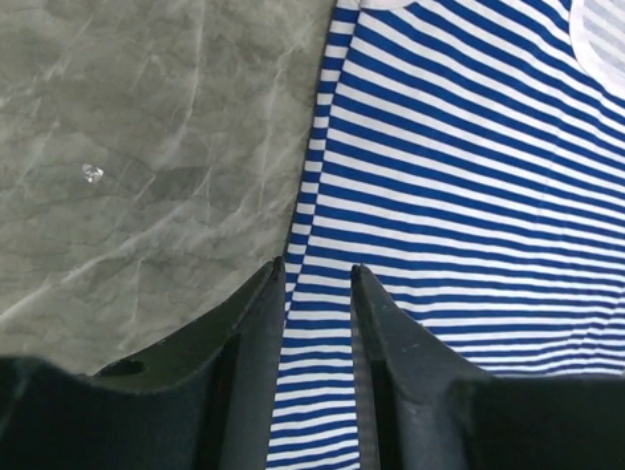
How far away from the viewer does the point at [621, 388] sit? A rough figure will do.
3 centimeters
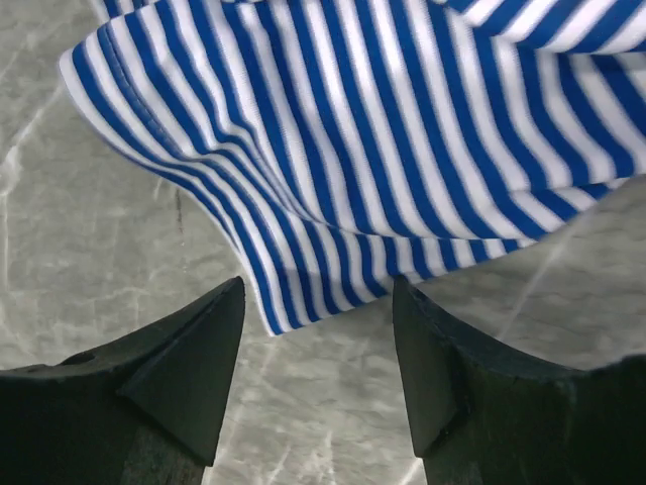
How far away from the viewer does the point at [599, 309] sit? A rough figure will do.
13 centimeters
